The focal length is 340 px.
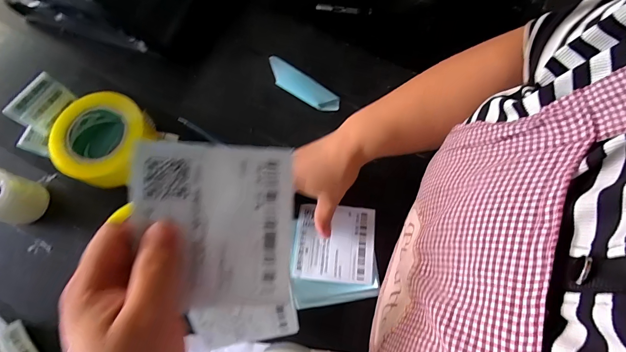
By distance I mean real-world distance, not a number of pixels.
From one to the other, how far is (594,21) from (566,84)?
0.336 feet

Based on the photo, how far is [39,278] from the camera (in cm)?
45.8

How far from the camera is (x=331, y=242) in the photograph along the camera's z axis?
443 millimetres

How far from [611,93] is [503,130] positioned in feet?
0.203

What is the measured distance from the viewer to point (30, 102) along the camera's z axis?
0.476 meters

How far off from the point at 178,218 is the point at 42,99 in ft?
1.381

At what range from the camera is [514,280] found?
0.599 ft

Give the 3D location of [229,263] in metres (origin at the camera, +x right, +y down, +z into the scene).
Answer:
(-0.055, 0.058, 0.225)

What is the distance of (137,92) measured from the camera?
54.1 centimetres

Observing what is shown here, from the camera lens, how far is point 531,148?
0.719 ft

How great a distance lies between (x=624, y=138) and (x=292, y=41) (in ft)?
1.556

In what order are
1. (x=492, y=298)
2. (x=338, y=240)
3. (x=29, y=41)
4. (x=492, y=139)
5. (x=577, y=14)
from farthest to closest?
(x=29, y=41)
(x=338, y=240)
(x=577, y=14)
(x=492, y=139)
(x=492, y=298)

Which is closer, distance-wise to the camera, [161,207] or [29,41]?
[161,207]

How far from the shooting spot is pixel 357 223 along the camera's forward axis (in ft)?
1.475

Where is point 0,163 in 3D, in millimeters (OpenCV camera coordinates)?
(-466, -19, 507)

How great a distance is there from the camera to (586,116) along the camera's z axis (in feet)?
0.643

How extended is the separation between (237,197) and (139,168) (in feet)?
0.207

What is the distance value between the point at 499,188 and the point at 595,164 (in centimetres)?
5.0

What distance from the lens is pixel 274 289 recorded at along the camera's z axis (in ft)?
0.747

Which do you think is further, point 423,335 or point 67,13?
point 67,13

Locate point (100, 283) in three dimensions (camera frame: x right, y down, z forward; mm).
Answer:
(-123, 62, 197)

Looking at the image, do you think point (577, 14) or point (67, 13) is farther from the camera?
point (67, 13)

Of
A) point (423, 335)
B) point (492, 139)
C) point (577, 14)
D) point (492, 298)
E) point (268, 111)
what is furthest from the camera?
point (268, 111)
